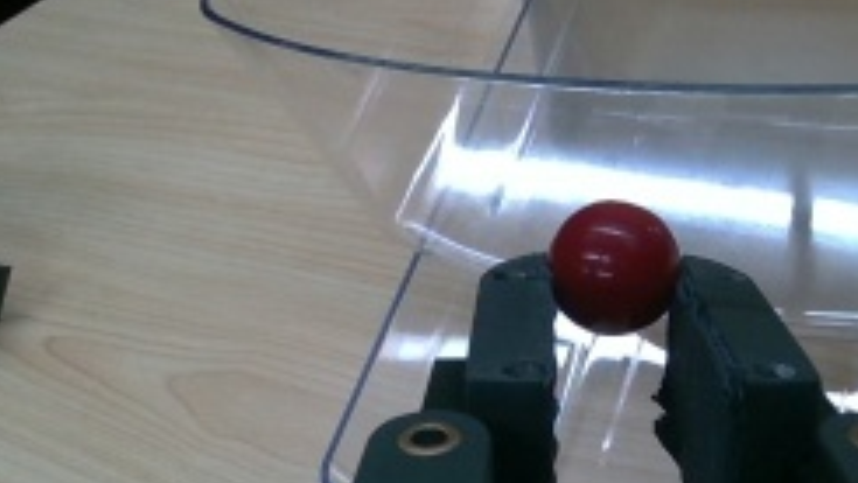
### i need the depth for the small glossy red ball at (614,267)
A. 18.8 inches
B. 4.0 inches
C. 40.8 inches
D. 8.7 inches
B. 4.0 inches

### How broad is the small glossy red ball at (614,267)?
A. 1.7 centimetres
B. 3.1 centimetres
A. 1.7 centimetres

